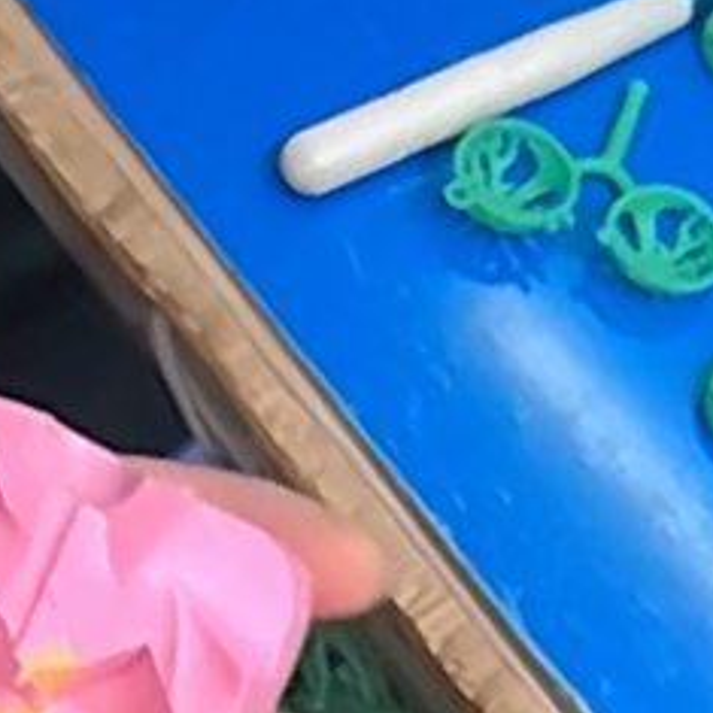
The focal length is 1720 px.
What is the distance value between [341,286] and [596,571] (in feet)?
0.206

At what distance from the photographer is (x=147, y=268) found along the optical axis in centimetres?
28.9

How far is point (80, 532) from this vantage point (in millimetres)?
163

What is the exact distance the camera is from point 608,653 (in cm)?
26.1

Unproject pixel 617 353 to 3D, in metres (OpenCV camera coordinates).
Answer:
(0.043, 0.000, 0.283)

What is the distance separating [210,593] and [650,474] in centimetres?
12.8

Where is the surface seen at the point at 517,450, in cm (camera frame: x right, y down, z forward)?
(2.6, 1.5, 27.6)

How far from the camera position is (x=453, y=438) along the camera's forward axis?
276 millimetres

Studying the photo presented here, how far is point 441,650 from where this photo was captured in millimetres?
265

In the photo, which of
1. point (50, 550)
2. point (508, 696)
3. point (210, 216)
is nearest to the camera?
point (50, 550)

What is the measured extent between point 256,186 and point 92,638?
0.140 metres

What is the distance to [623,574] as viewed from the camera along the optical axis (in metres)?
0.268

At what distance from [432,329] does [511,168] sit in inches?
1.28

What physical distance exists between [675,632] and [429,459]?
46mm

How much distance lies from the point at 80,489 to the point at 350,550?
4.4cm

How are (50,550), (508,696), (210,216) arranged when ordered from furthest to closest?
(210,216) → (508,696) → (50,550)

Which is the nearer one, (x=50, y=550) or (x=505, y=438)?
(x=50, y=550)

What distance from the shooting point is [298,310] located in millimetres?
283

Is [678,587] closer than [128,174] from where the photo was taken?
Yes

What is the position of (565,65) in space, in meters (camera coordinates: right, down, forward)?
(0.037, -0.051, 0.305)

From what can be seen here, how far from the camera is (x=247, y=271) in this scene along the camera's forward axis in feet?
0.936

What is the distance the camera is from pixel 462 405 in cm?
28.0
